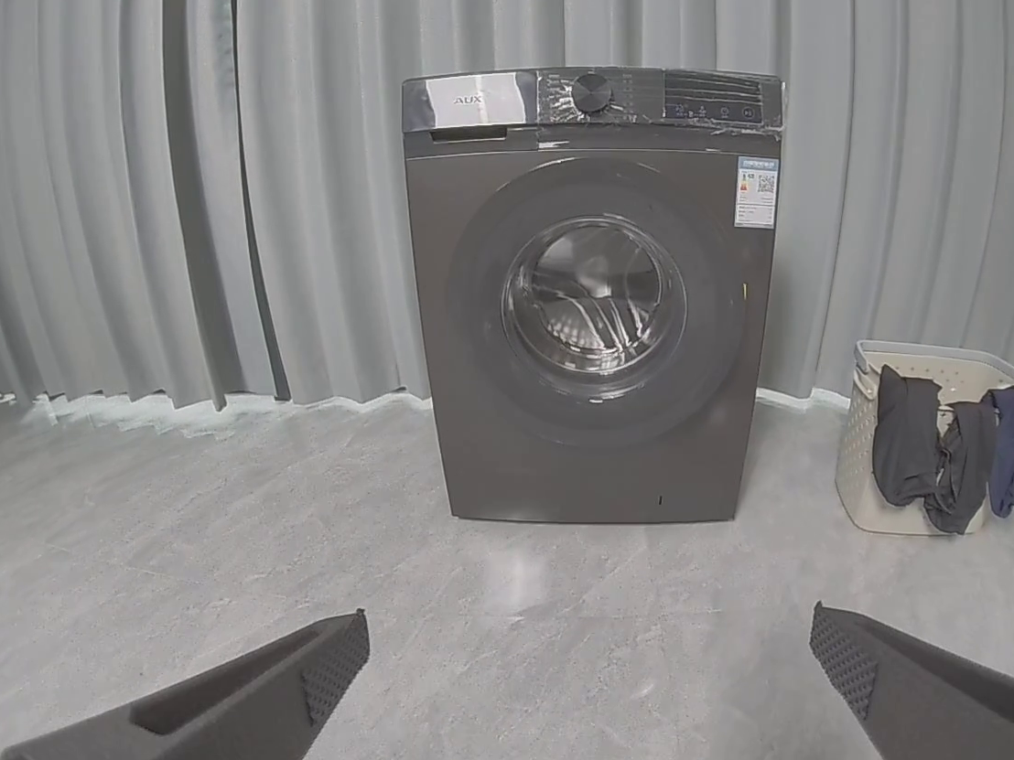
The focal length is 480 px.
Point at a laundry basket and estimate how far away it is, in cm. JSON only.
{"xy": [961, 373], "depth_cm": 92.7}
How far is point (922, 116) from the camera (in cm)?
110.7
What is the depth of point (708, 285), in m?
0.705
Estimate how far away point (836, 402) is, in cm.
144.1
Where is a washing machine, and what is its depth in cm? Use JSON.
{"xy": [589, 212], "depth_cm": 68.1}
